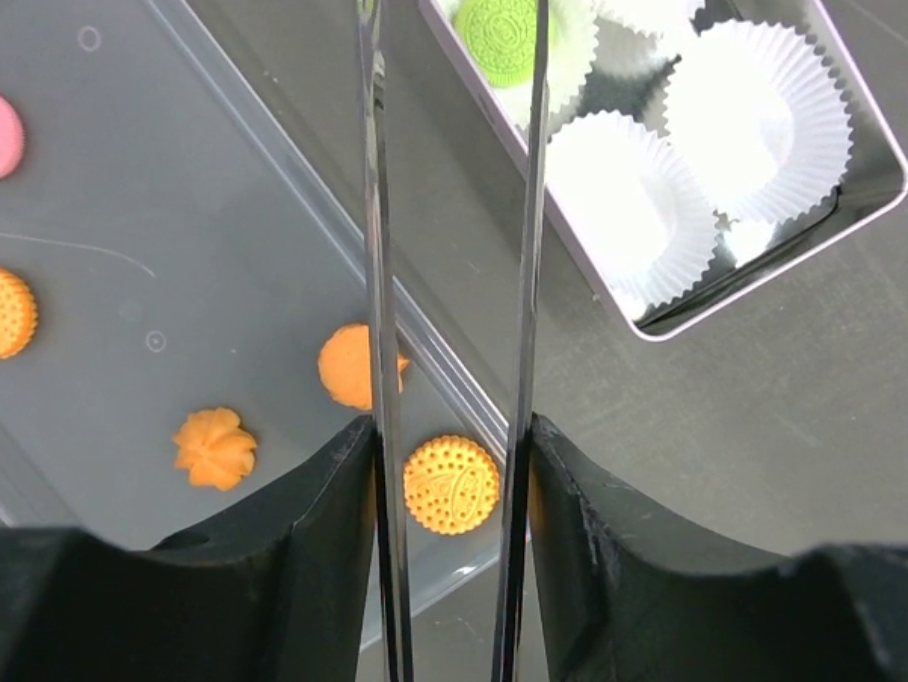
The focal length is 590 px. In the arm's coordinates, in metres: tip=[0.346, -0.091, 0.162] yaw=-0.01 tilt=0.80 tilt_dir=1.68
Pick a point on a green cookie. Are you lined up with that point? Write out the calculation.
Green cookie: pixel (505, 32)
Going straight down, the gripper lands at: (489, 369)
Gap right in the picture: about 0.009 m
Gap up in the picture: about 0.147 m
Picture right, in the arm's axes = (cos(yaw), sin(yaw)) = (cos(-0.01), sin(-0.01)) = (1.000, -0.010)
Picture up, in the arm's axes = (-sin(yaw), cos(yaw)) = (0.010, 1.000)
Move = gap right * picture right + gap up * picture up = 0.009 * (1.000, -0.010) + 0.147 * (0.010, 1.000) = (0.010, 0.147) m
Target = tip + move = (0.346, -0.091) + (0.010, 0.147) = (0.356, 0.056) m
Length of the move = sqrt(0.010^2 + 0.147^2) = 0.147 m
Lined up (within 0.02 m)? 0.147 >= 0.02, so no
